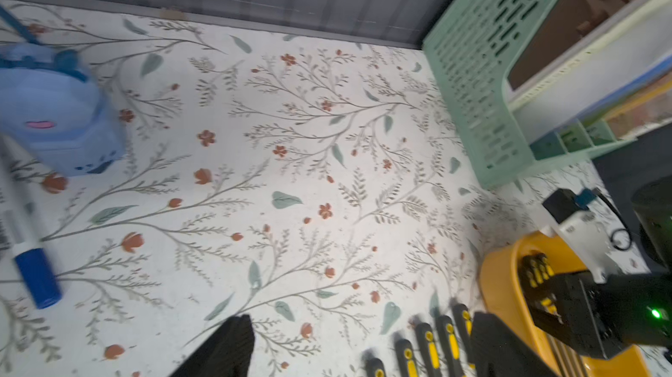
What planar nudge makes the fingers point straight at the green organiser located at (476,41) in cm? Don't use digits.

Right seventeen centimetres / up five centimetres

how far forward along the gripper's pointing direction is the green organiser relative to the finger tips
(in cm) Don't use digits.

Thirty-seven centimetres

